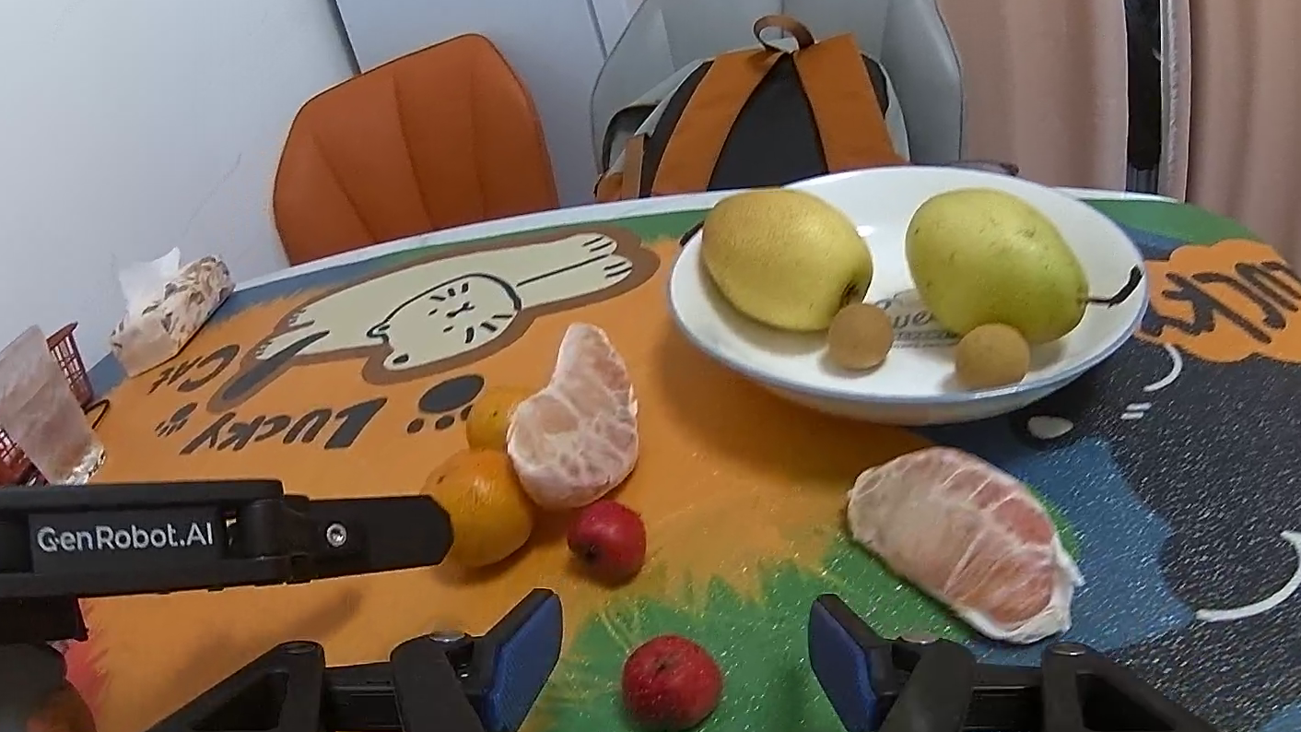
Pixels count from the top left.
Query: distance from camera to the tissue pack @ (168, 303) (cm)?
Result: 53.5 centimeters.
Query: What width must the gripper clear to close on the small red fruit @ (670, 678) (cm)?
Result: 2.7 centimeters.
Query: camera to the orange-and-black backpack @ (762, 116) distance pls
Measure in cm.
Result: 66.3 centimeters.
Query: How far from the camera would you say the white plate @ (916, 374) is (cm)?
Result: 26.5 centimeters.
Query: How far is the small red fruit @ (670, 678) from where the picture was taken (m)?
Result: 0.171 meters.
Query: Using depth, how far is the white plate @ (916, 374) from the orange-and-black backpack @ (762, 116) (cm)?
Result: 50.6 centimeters.
